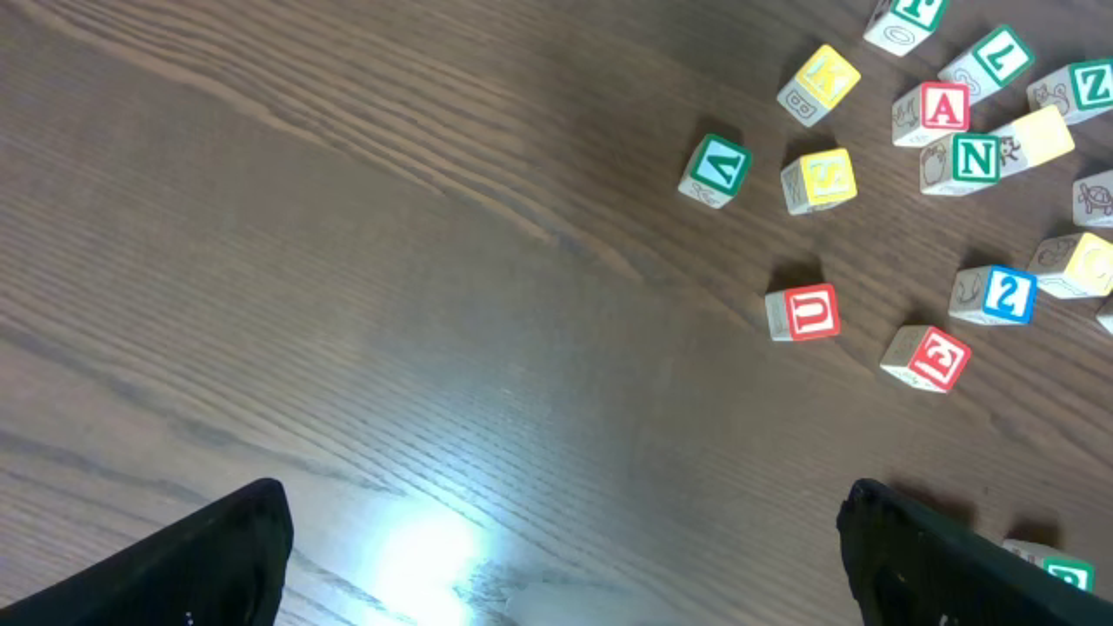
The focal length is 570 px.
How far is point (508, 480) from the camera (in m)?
0.352
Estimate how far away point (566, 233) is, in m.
0.360
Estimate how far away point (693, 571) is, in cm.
35.2
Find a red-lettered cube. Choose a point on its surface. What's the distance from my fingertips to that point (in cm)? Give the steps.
Where the fingertips would meet: pixel (555, 513), depth ~ 9.5 cm
Red-lettered cube: pixel (933, 106), depth ~ 33.7 cm
Forward = object depth - fingertip depth = 33.7 - 9.5 = 24.2 cm
Right of the fingertips ~ 22.5 cm
Down from the fingertips ~ -15.8 cm
Straight-line distance = sqrt(forward**2 + right**2 + down**2) = sqrt(24.2**2 + 22.5**2 + (-15.8)**2) = 36.6 cm
